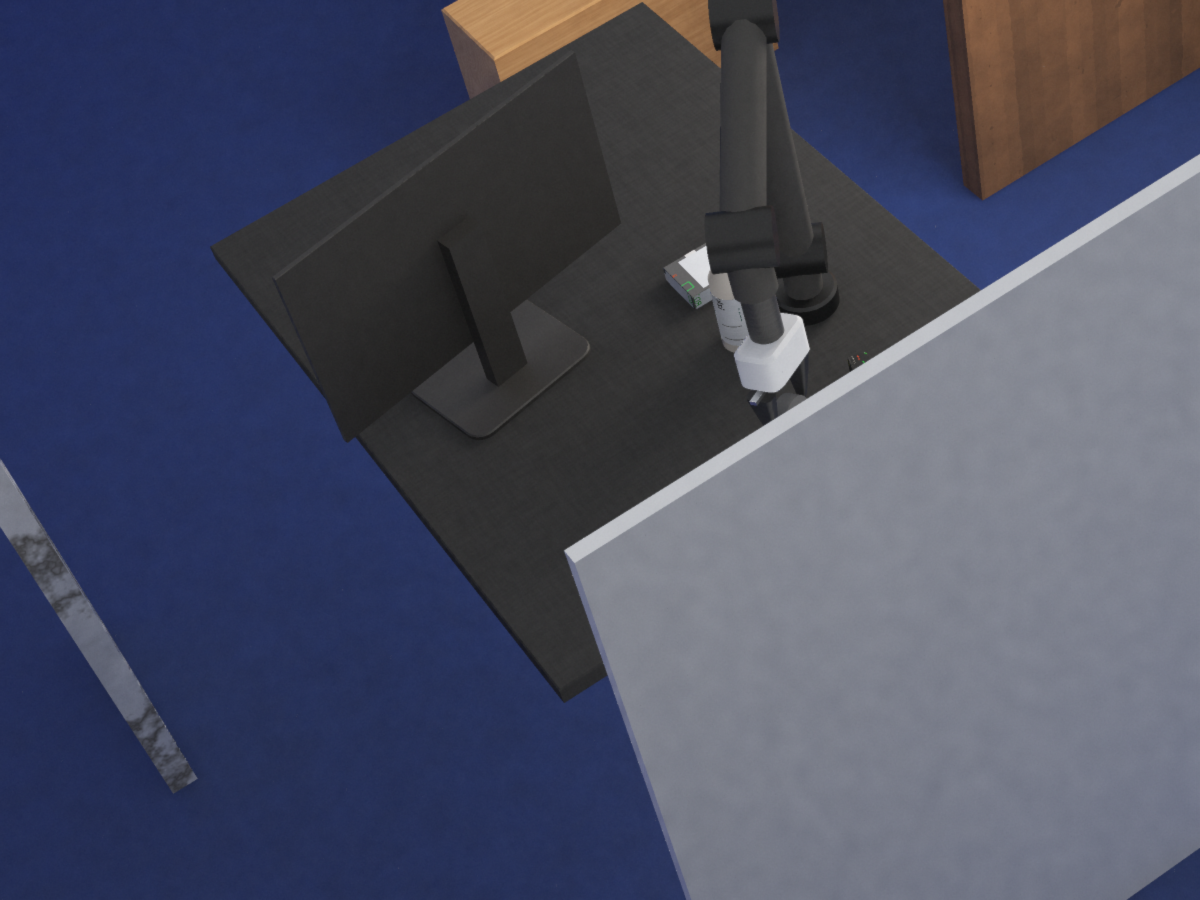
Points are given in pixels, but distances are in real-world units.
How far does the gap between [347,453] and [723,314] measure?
4.580 feet

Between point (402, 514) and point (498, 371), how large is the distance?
1.076 m

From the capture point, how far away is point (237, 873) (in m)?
3.698

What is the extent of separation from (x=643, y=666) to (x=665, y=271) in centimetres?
95.2

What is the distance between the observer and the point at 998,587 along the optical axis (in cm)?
263.4

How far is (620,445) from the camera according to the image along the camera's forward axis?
118.65 inches

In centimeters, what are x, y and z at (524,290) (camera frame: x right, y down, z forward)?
(-10.3, -21.8, 309.5)

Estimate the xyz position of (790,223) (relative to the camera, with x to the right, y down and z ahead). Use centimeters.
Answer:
(24.7, -29.3, 293.7)

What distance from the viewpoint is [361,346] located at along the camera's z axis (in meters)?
2.929

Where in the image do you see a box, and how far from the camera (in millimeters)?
(691,277), 3153 millimeters

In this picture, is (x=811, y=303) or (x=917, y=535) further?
(x=811, y=303)

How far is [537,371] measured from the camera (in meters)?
3.118

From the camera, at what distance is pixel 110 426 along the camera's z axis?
4.428 m

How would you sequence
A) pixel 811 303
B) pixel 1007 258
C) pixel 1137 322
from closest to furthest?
pixel 1137 322 < pixel 811 303 < pixel 1007 258

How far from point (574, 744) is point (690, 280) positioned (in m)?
0.938

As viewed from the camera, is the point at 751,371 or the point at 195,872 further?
the point at 195,872

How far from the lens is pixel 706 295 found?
10.304 feet

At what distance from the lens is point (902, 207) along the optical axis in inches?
172.28
